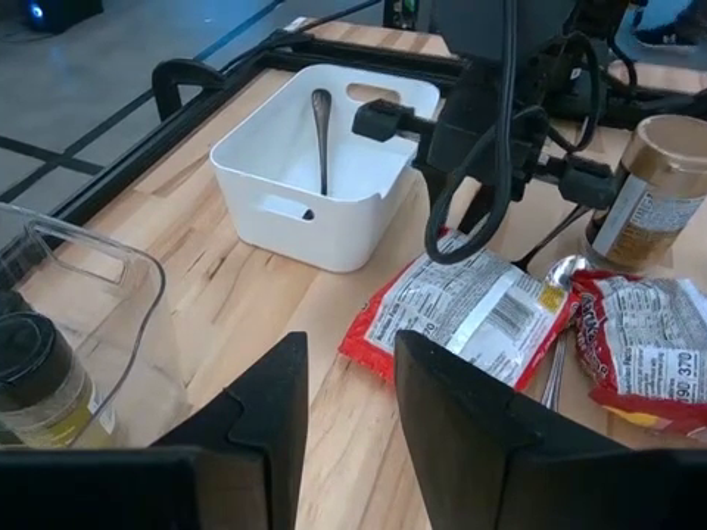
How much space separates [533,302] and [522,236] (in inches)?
4.85

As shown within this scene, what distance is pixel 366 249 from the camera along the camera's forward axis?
384mm

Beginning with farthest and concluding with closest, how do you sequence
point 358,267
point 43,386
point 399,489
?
point 358,267 > point 399,489 > point 43,386

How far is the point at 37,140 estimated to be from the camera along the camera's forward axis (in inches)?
84.35

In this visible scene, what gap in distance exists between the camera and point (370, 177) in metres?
0.48

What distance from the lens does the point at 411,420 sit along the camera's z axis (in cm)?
9.3

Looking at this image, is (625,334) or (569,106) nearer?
(625,334)

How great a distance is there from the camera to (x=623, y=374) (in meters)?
0.28

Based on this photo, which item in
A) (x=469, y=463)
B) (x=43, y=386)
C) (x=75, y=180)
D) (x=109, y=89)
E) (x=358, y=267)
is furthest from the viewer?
(x=109, y=89)

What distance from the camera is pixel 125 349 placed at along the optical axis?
0.33m

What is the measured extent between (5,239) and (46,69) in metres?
3.08

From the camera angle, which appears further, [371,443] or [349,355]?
[349,355]

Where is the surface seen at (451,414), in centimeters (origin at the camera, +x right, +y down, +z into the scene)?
(1.5, 2.3, 7.5)

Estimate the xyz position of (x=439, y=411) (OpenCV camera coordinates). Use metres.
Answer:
(0.014, 0.024, 0.080)

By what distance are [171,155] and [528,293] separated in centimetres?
39.0

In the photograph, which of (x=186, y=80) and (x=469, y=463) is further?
(x=186, y=80)

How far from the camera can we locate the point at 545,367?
337 millimetres

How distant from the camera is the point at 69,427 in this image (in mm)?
233

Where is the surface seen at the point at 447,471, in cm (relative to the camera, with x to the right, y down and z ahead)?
(1.5, 3.3, 7.8)

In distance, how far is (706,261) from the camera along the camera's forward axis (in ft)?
1.36

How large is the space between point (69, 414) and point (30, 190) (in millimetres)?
2058

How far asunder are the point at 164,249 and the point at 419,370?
1.204 feet

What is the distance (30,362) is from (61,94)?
9.305ft
